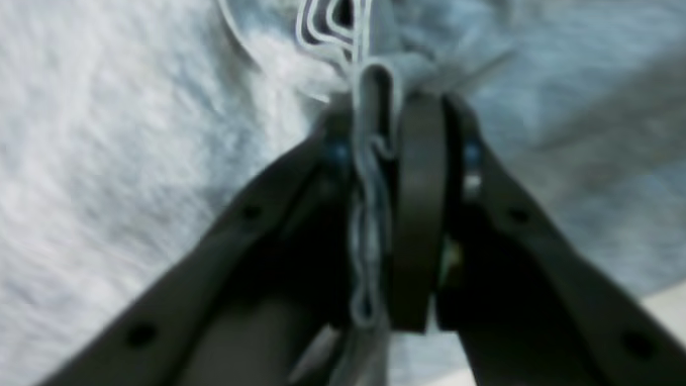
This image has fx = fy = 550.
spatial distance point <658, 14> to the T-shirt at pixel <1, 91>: 19.0 centimeters
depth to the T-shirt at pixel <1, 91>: 16.7 centimeters
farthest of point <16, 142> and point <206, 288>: point <16, 142>
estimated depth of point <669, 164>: 16.1 centimeters
